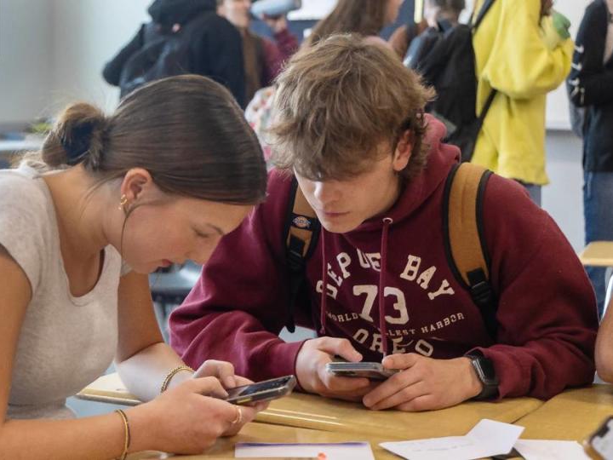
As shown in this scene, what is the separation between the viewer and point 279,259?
203cm

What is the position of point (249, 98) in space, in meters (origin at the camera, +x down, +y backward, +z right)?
(-0.64, -4.95, -0.27)

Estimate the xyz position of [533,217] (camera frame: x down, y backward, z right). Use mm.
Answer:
(-23, -1890, 421)

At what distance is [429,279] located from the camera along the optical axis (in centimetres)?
191

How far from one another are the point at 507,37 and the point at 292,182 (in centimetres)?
219

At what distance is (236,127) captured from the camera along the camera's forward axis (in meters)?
1.52

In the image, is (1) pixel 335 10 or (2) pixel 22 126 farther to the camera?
(2) pixel 22 126

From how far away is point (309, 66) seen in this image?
1795 millimetres

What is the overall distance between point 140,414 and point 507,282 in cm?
75

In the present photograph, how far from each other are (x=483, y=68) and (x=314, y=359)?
2.44m

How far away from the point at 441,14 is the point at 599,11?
2.03 ft

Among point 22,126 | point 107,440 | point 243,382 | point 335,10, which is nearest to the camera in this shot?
point 107,440

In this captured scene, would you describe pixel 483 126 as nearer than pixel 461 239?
No

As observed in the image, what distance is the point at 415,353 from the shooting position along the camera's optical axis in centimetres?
198

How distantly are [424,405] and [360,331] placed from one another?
345 millimetres

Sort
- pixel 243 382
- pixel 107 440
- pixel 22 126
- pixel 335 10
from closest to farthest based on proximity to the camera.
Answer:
1. pixel 107 440
2. pixel 243 382
3. pixel 335 10
4. pixel 22 126

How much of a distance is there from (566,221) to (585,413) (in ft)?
13.9

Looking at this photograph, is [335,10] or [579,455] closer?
[579,455]

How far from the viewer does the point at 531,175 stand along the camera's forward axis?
4035mm

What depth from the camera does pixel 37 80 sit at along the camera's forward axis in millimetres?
7584

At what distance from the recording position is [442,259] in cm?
190

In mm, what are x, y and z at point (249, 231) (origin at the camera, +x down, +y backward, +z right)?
(3, -2034, -115)

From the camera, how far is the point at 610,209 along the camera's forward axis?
3953mm
